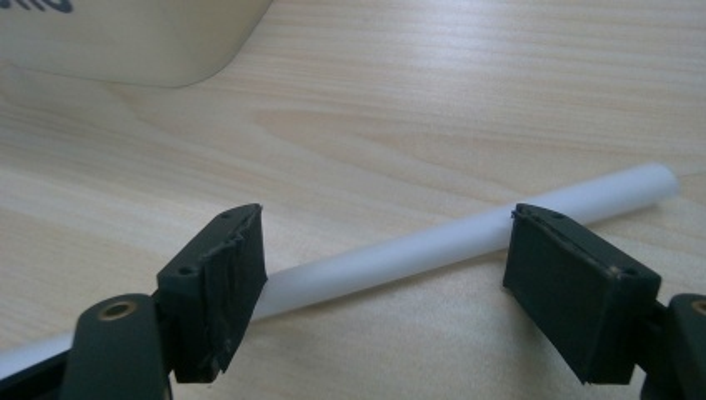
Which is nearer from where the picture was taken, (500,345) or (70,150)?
(500,345)

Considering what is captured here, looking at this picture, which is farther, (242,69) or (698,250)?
(242,69)

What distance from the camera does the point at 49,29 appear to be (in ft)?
0.489

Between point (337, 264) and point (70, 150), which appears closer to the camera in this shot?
point (337, 264)

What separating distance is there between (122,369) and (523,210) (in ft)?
0.270

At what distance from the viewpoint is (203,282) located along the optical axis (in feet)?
0.209

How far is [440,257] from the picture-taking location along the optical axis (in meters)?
0.107

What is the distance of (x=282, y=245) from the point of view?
0.122m

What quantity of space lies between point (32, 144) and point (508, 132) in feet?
0.668

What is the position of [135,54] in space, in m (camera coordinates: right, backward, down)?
(-0.090, -0.150, -0.061)

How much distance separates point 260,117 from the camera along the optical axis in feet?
0.493

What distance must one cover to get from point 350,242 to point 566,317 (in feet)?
0.216

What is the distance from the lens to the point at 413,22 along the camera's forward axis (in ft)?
0.545

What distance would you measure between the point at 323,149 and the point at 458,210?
55mm

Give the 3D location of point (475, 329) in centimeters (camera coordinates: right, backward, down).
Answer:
(3.5, -10.2, 3.7)

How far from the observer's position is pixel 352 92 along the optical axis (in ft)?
0.493

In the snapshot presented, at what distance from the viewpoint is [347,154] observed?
0.136 m

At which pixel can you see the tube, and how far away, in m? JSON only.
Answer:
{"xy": [392, 254], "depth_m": 0.107}
